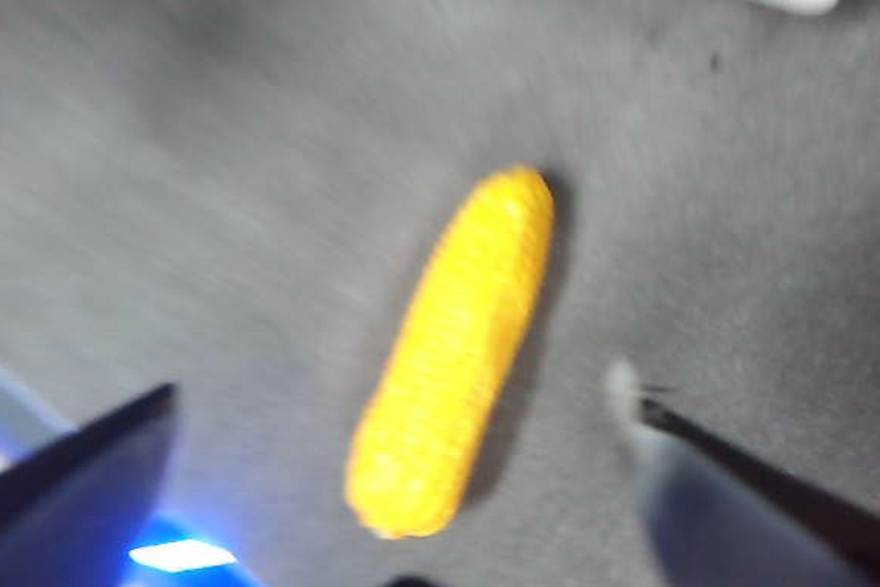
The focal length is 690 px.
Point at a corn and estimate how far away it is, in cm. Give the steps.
Pixel: (400, 458)
Opposite edges: (382, 535), (522, 167)
Size in pixels = √((522 - 382)² + (535 - 167)²) = 394 px
Real size ≈ 13.7 cm
Depth = focal length × real size / size in pixels = 690 × 13.7 / 394 = 24.0 cm
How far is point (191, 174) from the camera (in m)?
0.31
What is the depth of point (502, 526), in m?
0.08
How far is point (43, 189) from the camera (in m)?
0.33
